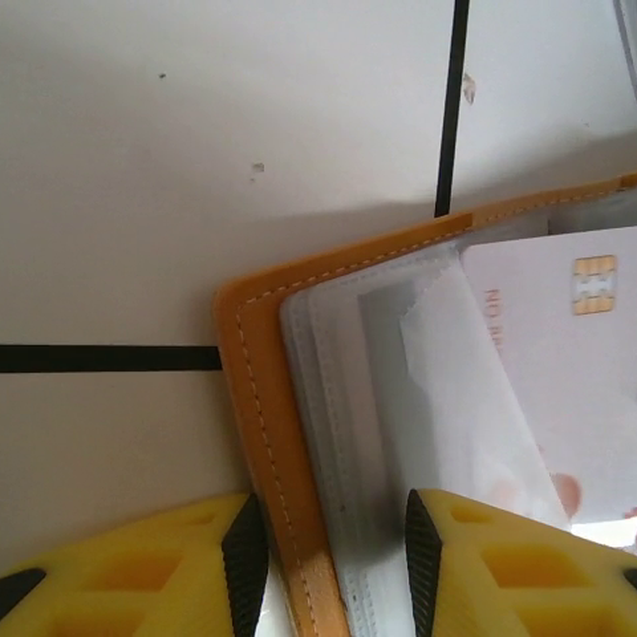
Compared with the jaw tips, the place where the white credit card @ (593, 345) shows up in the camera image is higher.
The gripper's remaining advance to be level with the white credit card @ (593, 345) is 2.4cm.
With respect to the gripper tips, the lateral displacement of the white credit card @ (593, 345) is 5.3cm right.
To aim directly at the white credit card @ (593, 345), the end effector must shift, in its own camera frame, up.
